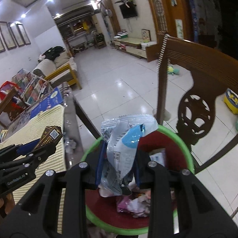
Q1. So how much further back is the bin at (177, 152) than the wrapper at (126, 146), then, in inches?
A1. 4.8

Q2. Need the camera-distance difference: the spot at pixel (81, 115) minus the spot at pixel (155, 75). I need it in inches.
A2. -34.0

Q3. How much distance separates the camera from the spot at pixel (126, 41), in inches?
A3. 97.7

